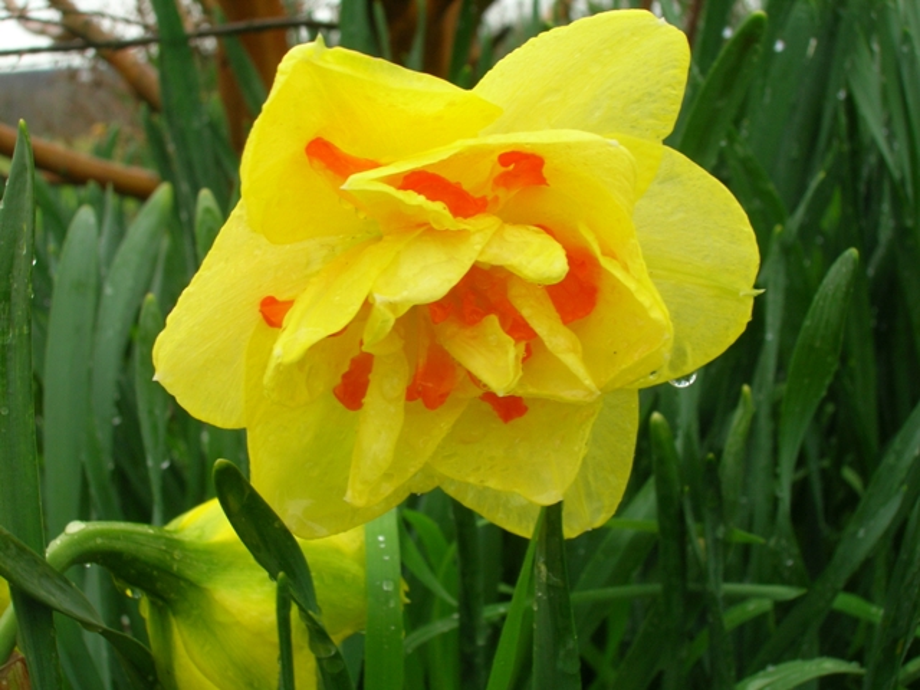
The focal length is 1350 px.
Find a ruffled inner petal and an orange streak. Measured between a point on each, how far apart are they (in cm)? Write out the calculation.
Ruffled inner petal: at (347, 124), depth ≈ 19.3 cm
Orange streak: at (337, 158), depth ≈ 19.4 cm
Difference across the image ≈ 0.5 cm
Depth difference = 19.4 − 19.3 = 0.1 cm
Total distance = √(difference across the image² + depth difference²) = √(0.5² + 0.1²) = 0.5 cm
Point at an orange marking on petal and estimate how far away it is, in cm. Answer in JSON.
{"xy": [444, 193], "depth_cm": 19.2}
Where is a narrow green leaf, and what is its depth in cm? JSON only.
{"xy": [117, 334], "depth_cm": 29.6}
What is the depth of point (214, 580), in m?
0.21
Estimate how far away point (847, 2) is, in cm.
31.3
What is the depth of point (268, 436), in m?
0.20
